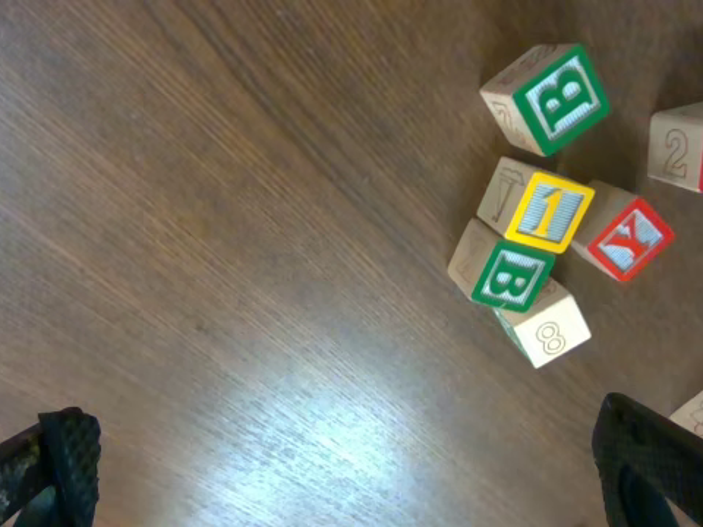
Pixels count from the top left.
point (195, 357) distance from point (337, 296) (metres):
0.078
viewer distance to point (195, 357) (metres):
0.237
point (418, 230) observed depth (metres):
0.225
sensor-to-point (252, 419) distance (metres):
0.257
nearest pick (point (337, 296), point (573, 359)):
point (337, 296)
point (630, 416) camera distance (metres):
0.081
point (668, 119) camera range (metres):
0.211
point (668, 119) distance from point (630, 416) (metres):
0.181
